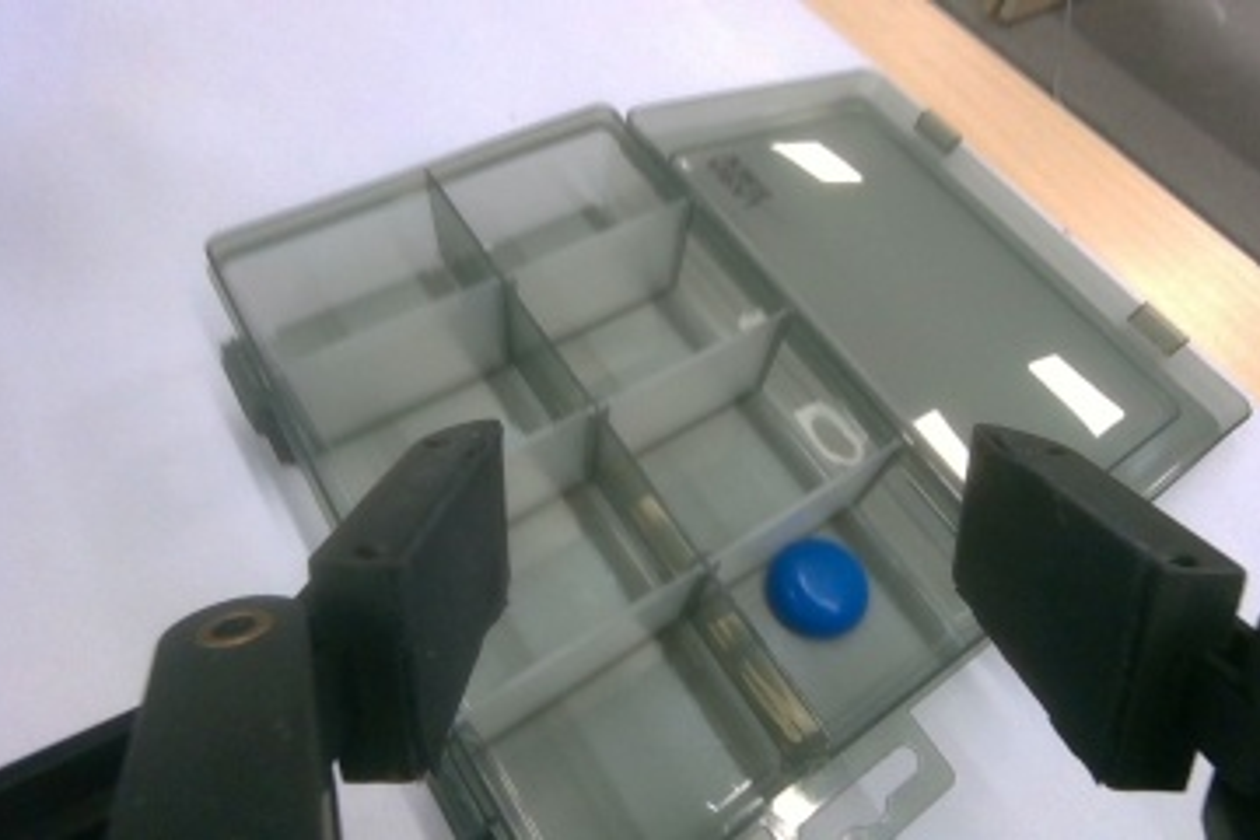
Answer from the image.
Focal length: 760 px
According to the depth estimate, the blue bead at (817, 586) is 207 mm from the camera.
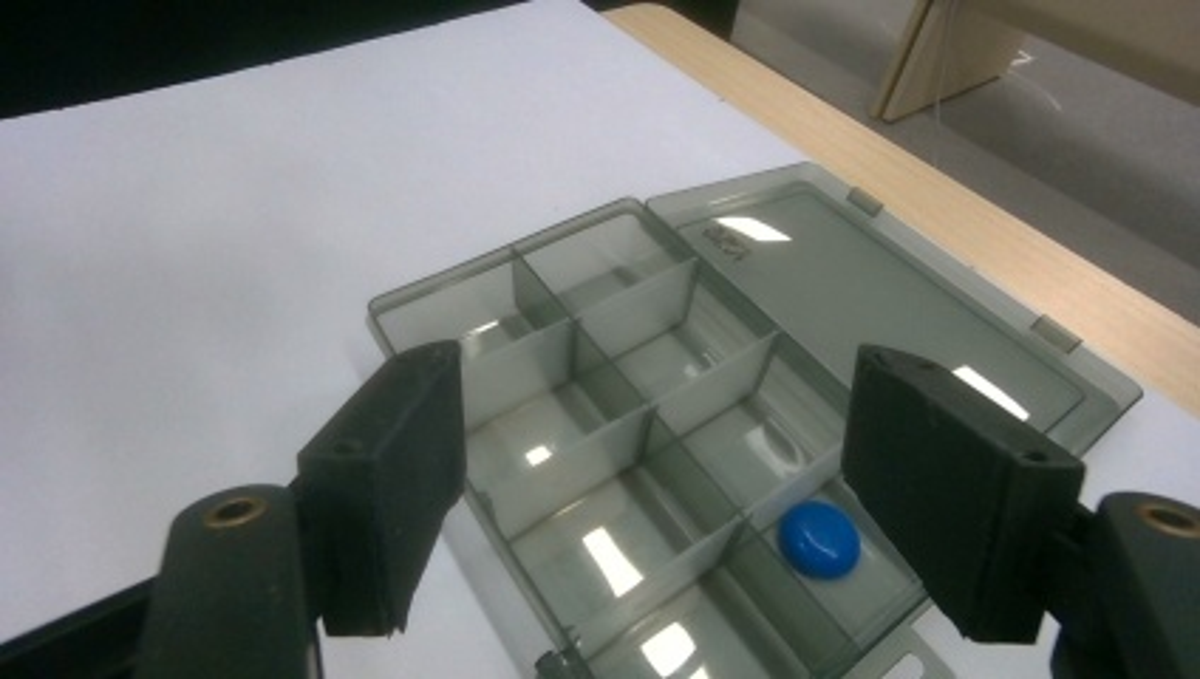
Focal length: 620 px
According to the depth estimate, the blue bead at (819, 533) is 218 mm from the camera.
